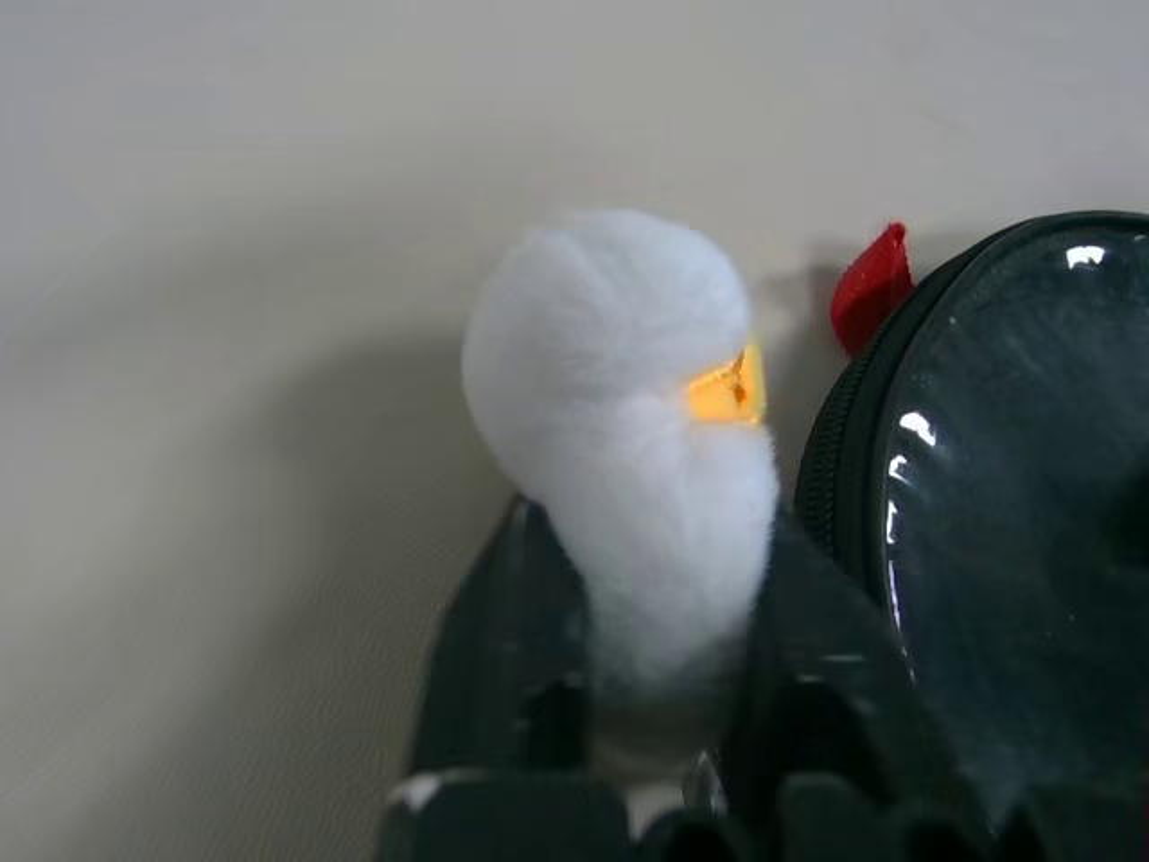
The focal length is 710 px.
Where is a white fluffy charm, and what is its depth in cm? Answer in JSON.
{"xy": [616, 390], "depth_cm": 6.7}
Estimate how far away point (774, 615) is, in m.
0.06
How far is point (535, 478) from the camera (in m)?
0.07
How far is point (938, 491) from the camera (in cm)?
11.1
